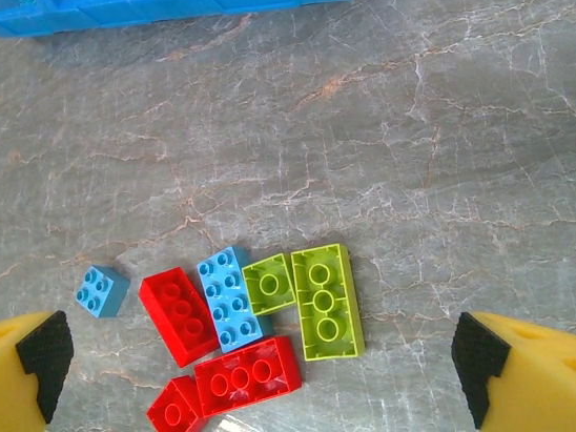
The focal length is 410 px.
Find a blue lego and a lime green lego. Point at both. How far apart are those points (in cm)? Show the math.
Blue lego: pixel (240, 327), depth ≈ 26.3 cm
Lime green lego: pixel (331, 327), depth ≈ 24.4 cm
Gap in the image plane ≈ 5.6 cm
Depth gap = 26.3 - 24.4 = 1.9 cm
Total distance = sqrt(gap in the image plane^2 + depth gap^2) = sqrt(5.6^2 + 1.9^2) = 5.9 cm
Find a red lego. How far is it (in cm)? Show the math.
Pixel: (179, 313)
Edge pixels: (158, 275), (203, 355)
Apparent span = sqrt((203 - 158)^2 + (355 - 275)^2) = 92 px
Physical span ≈ 6.5 cm
Distance from the camera = focal length * physical span / apparent span = 410 * 6.5 / 92 = 29.0 cm
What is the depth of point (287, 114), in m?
0.316
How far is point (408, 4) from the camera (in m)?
0.293
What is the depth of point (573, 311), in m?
0.206
